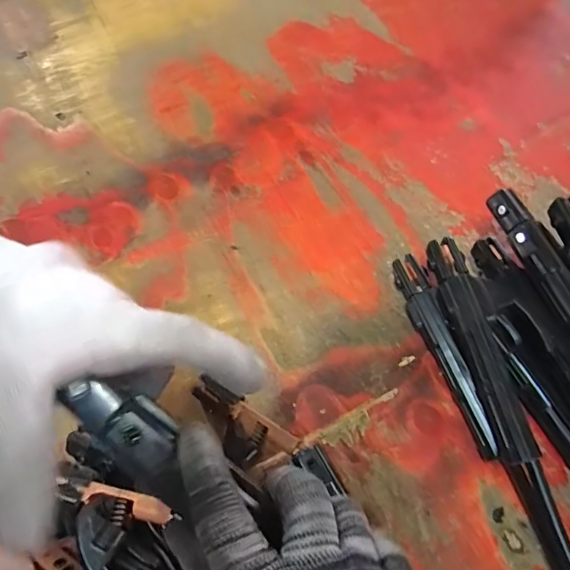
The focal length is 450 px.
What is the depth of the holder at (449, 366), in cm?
41.4
